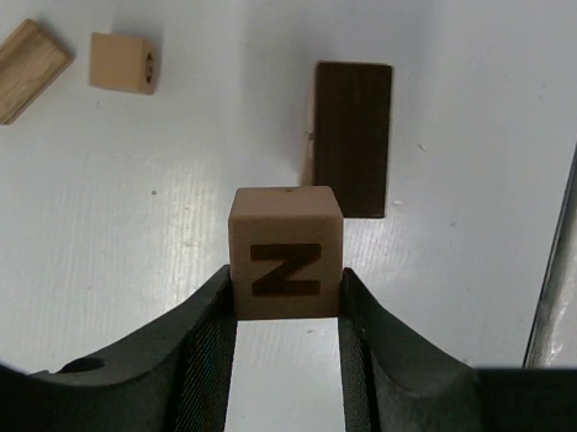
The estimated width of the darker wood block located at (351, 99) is 29 mm.
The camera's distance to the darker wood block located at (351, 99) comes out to 184 mm.
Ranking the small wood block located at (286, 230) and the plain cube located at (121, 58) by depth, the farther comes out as the plain cube.
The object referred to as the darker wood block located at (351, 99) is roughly 59 mm long.
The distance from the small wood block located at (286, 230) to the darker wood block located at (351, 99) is 81 mm.
